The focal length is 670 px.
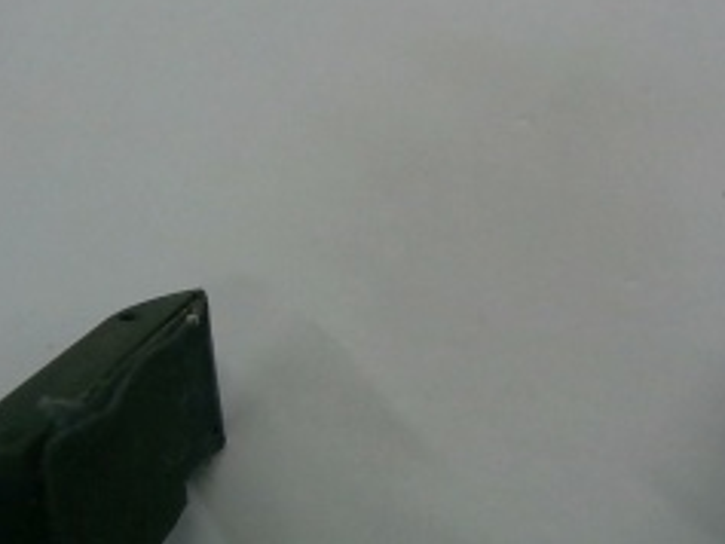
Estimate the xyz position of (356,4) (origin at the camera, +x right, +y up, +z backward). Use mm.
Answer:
(-1, 58, -147)

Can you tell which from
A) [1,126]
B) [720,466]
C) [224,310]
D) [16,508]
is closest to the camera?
[16,508]

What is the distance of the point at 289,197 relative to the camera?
0.420 ft

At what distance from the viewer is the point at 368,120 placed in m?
0.133

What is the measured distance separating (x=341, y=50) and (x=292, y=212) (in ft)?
0.131

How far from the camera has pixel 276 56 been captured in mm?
145

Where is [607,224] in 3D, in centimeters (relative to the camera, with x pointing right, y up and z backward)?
(4.4, 0.9, -11.4)

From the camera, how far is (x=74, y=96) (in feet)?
0.484

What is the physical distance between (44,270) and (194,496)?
0.172ft

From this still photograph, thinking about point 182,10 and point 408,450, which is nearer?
point 408,450

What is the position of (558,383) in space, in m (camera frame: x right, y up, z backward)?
(0.032, -0.018, -0.103)

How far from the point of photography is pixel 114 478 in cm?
7.1

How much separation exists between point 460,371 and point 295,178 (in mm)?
50

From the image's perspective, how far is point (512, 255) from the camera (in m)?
0.115

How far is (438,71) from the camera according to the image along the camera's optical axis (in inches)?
5.33

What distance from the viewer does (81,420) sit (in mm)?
66

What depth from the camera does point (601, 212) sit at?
0.115m

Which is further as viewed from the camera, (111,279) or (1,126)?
(1,126)

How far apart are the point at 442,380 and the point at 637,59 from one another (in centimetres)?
7.7

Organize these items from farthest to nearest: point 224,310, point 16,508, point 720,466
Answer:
point 224,310 → point 720,466 → point 16,508

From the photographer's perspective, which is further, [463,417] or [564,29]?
[564,29]
